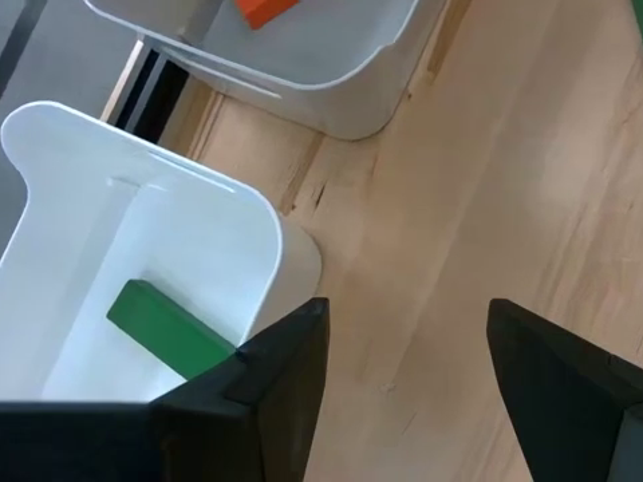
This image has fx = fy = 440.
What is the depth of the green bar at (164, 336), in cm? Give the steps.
True size ~ 2.8 cm
Opposite edges: (153, 353), (185, 309)
Size in pixels = sqrt((185 - 153)**2 + (353 - 309)**2) = 54 px
Distance = focal length * true size / size in pixels = 440 * 2.8 / 54 = 22.8 cm
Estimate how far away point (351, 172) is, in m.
0.23
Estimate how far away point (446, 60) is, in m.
0.23
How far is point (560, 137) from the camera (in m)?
0.21
